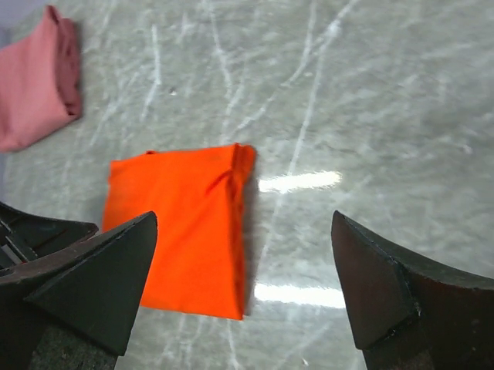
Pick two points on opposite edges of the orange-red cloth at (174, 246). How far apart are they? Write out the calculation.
True size ≈ 19.8 cm
Opposite edges: (170, 309), (181, 151)
Apparent size = sqrt((181 - 170)^2 + (309 - 151)^2) = 158 px
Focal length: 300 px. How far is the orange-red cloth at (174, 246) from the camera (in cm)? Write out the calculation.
Depth = focal length * true size / apparent size = 300 * 19.8 / 158 = 37.6 cm
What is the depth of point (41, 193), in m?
0.59
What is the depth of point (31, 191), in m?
0.61
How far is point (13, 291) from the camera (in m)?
0.06
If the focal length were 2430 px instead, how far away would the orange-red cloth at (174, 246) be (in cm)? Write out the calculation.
Depth = focal length * true size / apparent size = 2430 * 19.8 / 158 = 304.5 cm
